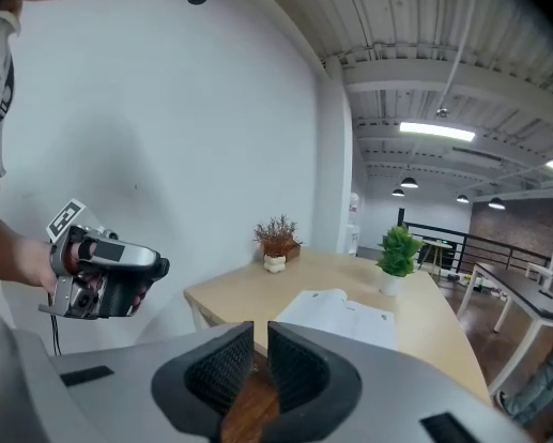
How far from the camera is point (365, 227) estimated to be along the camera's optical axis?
5215 mm

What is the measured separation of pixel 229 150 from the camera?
71.3 centimetres

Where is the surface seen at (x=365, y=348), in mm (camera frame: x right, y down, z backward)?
(47, 61, -62)

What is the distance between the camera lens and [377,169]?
16.172 feet

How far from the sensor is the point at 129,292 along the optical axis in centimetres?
14.2

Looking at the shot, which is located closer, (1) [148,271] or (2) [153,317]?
(1) [148,271]

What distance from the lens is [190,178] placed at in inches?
22.32

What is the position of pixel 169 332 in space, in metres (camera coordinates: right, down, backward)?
(-0.434, 0.446, -0.485)

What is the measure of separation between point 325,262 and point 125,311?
0.974 m

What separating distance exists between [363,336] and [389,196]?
5.820m

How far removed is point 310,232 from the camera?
5.505 feet

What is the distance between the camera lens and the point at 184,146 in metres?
0.529

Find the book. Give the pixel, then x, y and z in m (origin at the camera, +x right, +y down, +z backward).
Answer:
(337, 314), at (0.187, 0.269, -0.424)

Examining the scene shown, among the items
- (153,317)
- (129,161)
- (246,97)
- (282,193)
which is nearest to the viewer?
(129,161)

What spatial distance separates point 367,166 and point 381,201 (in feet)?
4.050

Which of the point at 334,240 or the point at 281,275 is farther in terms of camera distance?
the point at 334,240

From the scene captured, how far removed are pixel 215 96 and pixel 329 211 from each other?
143.4 centimetres

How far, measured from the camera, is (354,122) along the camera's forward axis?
319.7cm
